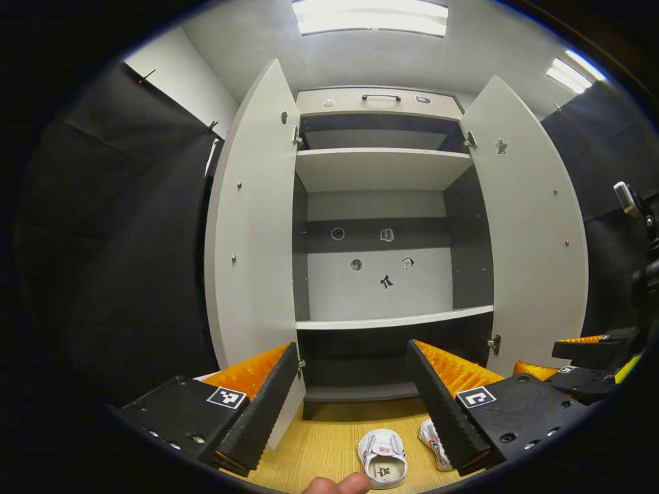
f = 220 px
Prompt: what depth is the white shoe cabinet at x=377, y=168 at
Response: 59.8 cm

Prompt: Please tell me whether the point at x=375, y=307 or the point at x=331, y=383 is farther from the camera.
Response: the point at x=375, y=307

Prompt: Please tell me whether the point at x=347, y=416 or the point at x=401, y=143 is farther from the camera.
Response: the point at x=401, y=143

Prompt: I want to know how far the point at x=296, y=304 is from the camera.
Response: 51.1 cm

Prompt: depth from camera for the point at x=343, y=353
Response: 63.2 cm

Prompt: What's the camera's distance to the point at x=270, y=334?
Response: 32.0 cm

